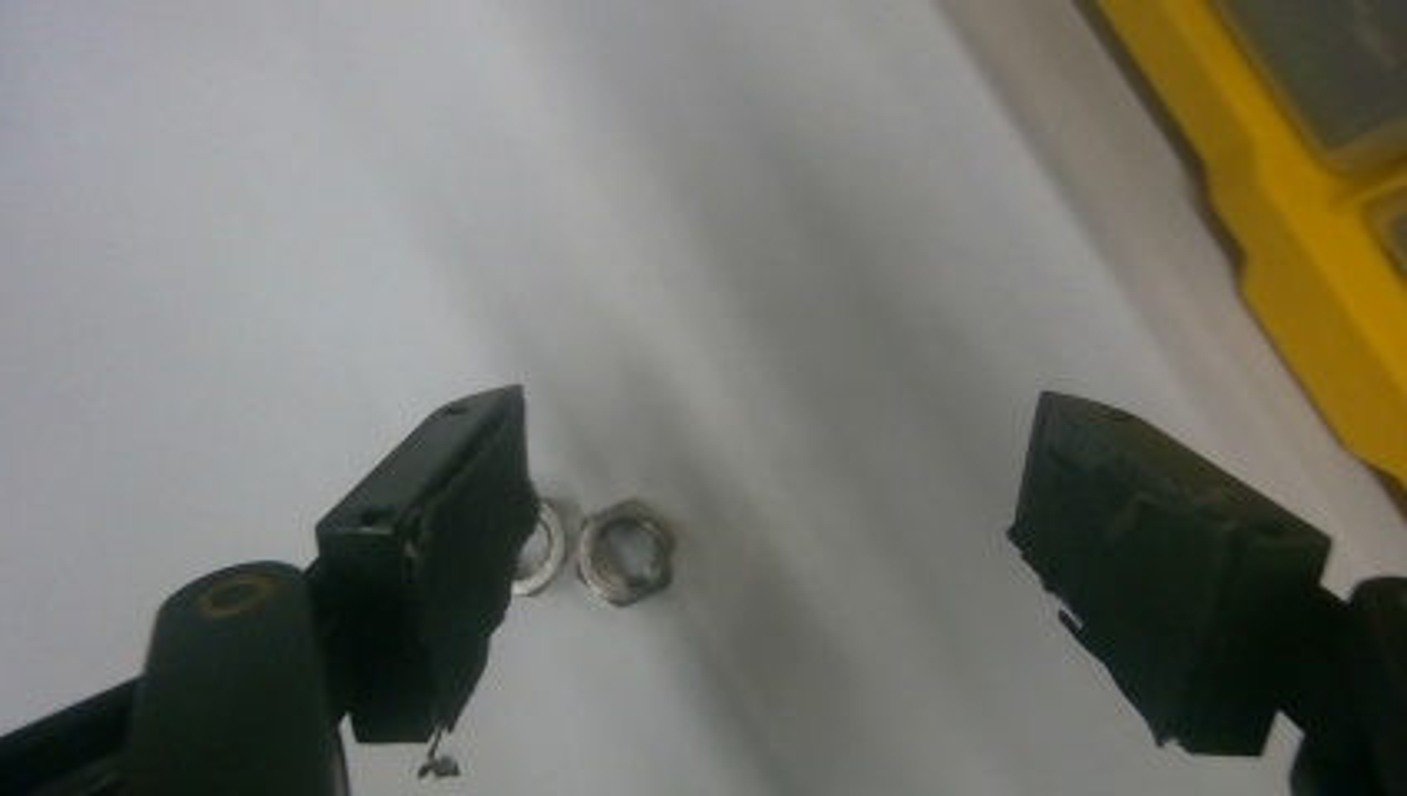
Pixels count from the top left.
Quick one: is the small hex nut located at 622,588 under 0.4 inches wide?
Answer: no
